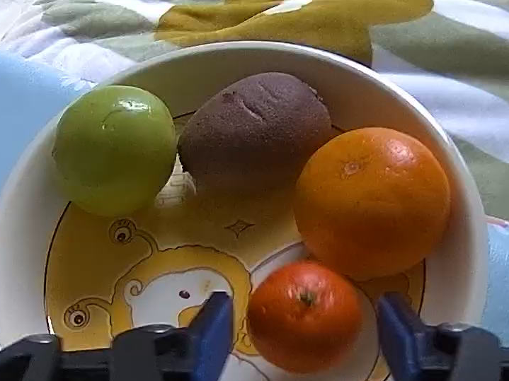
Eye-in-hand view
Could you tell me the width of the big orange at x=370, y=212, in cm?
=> approx. 6 centimeters
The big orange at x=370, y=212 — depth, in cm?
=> approx. 18 centimeters
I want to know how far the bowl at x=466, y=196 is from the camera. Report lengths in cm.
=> approx. 19 centimeters
